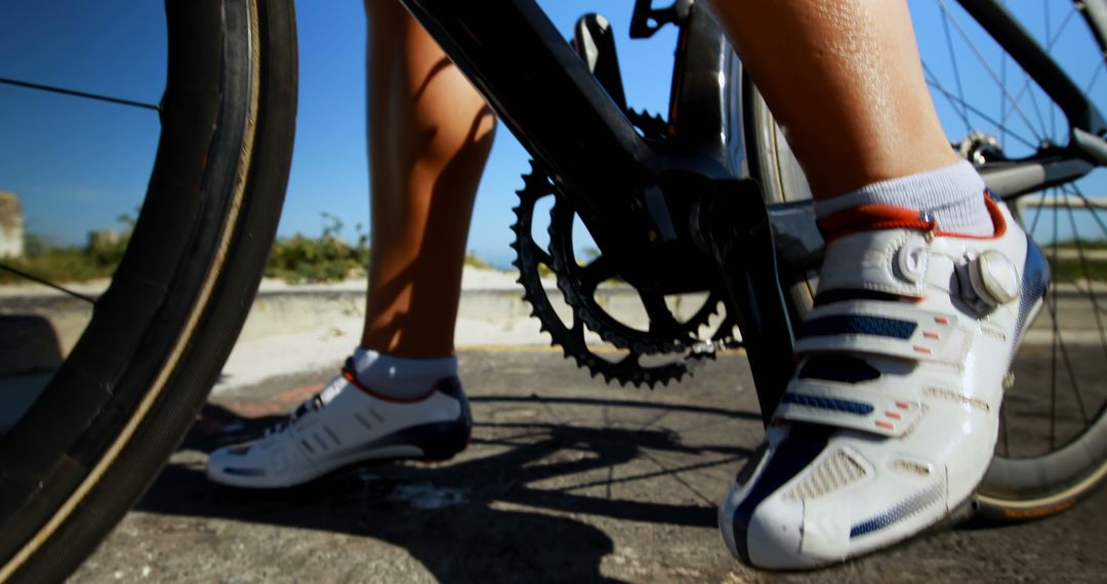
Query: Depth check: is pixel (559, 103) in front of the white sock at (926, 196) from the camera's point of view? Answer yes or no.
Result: no
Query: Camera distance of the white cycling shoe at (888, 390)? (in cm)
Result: The white cycling shoe at (888, 390) sits about 44.2 cm away.
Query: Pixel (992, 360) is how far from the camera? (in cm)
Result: About 45.9 cm.
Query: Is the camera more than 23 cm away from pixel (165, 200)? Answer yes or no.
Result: yes
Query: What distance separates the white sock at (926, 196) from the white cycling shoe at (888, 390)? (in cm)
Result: approx 11.0 cm
